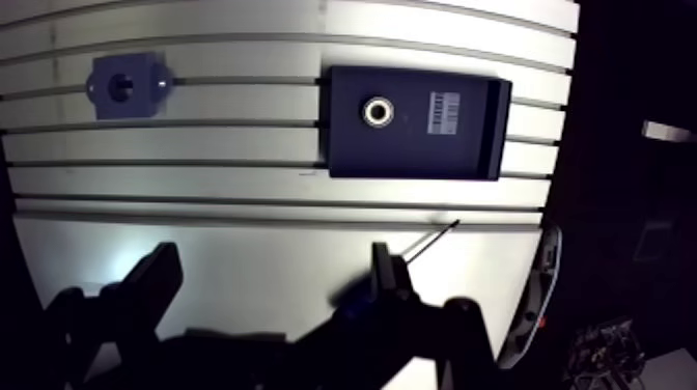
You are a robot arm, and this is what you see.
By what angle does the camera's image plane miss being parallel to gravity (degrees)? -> about 68 deg
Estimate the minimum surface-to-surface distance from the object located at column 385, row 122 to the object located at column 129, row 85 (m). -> about 0.181 metres
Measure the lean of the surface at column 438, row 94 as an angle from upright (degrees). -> about 89 deg
